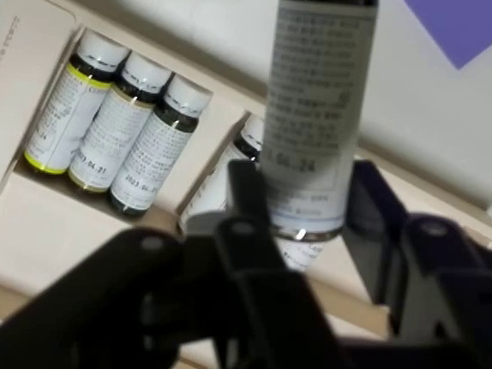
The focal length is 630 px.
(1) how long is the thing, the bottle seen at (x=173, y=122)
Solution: Roughly 7.9 cm.
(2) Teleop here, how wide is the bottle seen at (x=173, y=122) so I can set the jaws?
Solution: 2.2 cm, roughly.
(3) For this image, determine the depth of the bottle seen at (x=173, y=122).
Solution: Around 30.8 cm.
